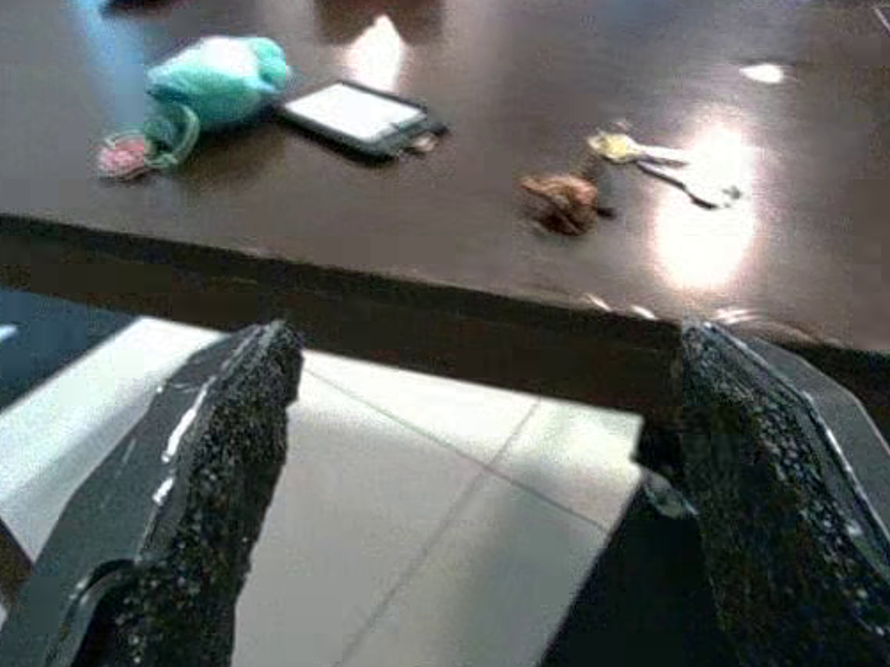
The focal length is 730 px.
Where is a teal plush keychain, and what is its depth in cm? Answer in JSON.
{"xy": [211, 87], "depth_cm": 43.4}
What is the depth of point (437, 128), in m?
0.431
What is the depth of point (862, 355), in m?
0.258
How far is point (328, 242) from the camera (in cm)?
34.6
